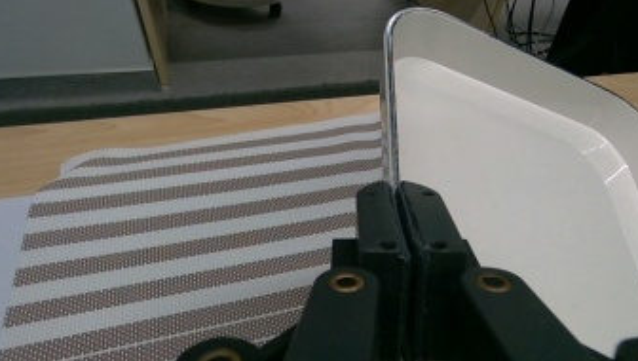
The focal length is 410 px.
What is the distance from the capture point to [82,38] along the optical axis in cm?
115.0

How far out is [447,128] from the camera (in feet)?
0.65

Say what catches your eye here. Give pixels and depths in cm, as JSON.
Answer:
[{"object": "plate", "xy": [536, 194], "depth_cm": 19.0}]

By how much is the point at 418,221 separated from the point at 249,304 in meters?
0.16

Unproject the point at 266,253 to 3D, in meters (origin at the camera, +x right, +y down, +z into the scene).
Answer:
(-0.030, 0.043, 0.245)

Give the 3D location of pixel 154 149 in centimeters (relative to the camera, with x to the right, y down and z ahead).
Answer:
(-12.1, -2.3, 31.4)

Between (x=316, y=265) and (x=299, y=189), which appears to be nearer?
(x=316, y=265)

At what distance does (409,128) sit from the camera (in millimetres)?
188

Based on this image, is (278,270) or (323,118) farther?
(323,118)

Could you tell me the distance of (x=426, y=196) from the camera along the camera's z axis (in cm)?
9.8

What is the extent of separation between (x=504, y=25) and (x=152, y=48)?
1239mm

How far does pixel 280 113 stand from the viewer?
36.6cm

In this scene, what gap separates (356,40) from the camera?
1567mm

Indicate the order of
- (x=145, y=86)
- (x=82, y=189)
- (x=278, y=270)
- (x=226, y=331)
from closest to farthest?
(x=226, y=331)
(x=278, y=270)
(x=82, y=189)
(x=145, y=86)

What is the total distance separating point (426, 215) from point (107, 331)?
0.616ft

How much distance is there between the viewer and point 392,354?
0.256ft

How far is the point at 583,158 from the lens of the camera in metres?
0.22

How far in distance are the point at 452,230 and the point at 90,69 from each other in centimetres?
136.6
